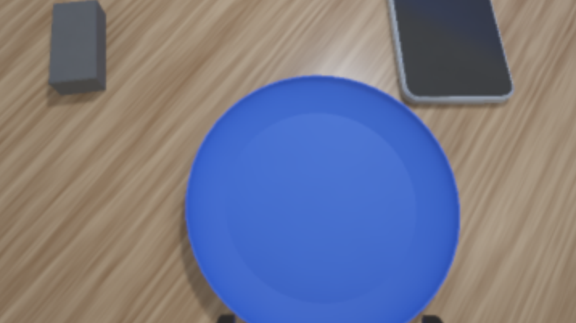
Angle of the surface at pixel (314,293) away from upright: 90°
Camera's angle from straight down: 18°
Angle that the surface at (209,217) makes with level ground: 28°
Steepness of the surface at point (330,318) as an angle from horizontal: 27°
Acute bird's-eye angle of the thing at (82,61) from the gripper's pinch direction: 81°
